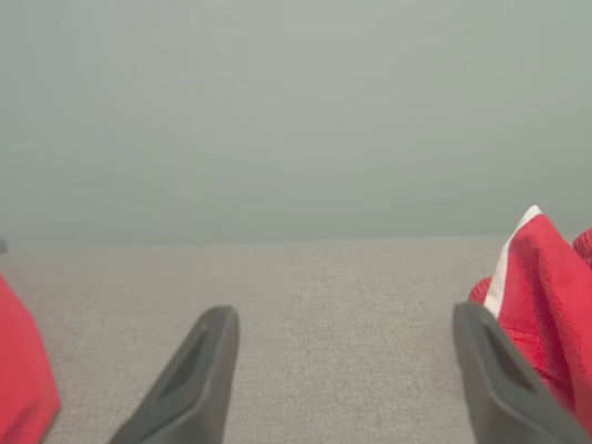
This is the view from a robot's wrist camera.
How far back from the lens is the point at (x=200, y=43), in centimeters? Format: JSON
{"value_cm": 66.1}
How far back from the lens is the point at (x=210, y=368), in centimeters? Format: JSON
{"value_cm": 8.9}
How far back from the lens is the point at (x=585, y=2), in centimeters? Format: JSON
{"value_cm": 65.8}
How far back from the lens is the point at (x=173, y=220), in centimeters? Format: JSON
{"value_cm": 76.2}
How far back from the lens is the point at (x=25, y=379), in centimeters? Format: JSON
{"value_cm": 27.4}
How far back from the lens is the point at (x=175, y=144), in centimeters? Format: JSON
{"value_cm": 71.4}
